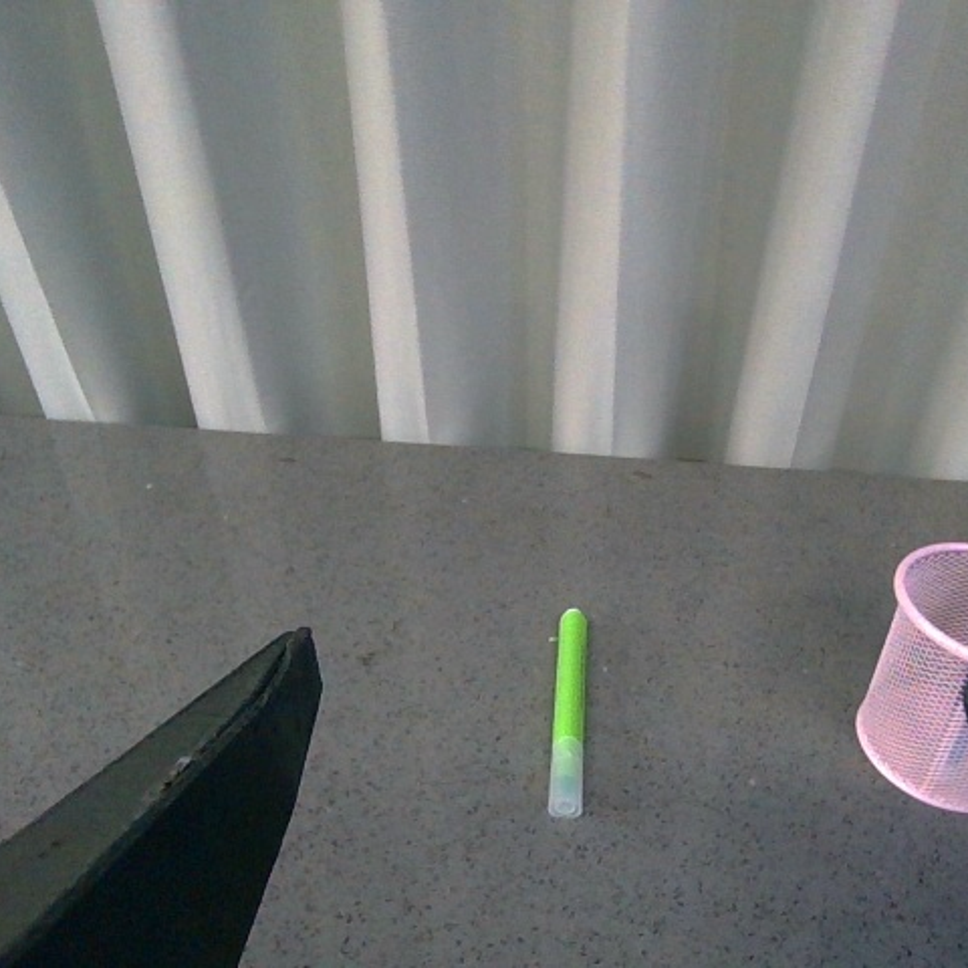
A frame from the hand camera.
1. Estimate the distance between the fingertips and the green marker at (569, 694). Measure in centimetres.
34cm.
